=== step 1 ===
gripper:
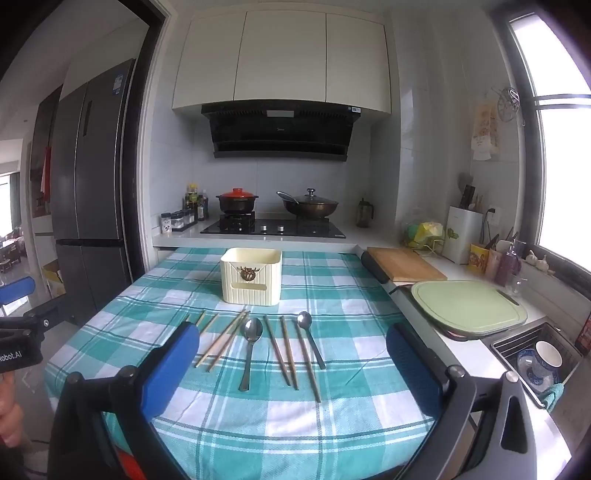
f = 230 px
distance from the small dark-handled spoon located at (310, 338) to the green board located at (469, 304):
453mm
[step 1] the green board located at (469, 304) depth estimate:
476mm
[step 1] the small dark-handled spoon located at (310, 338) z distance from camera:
493mm
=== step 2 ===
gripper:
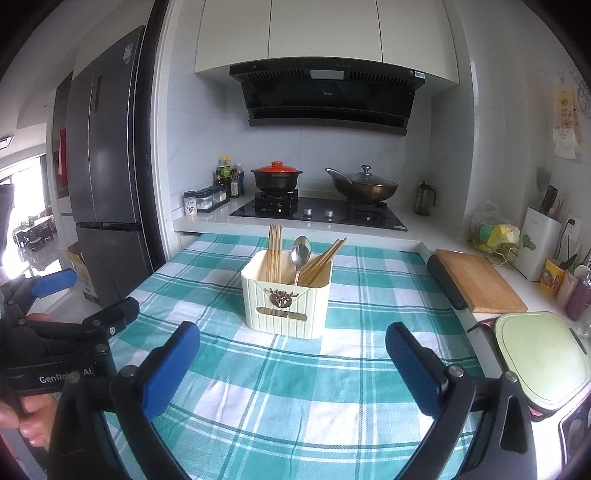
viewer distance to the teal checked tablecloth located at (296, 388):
327mm
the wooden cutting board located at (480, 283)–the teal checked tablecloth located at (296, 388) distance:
538mm
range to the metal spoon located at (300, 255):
477mm
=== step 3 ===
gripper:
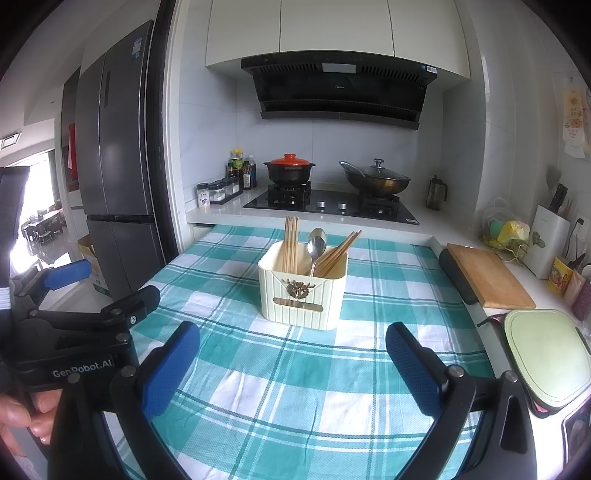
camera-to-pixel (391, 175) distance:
902mm
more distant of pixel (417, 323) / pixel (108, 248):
pixel (108, 248)
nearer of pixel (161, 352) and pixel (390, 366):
pixel (161, 352)
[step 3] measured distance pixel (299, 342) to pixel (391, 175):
837mm
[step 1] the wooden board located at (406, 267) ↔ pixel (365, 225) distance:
799mm
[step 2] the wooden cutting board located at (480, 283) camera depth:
452mm
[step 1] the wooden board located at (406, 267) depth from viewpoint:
719mm
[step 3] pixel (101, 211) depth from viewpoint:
1029mm
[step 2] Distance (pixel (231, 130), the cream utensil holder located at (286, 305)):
1279mm
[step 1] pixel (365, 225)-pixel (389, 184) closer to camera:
pixel (389, 184)
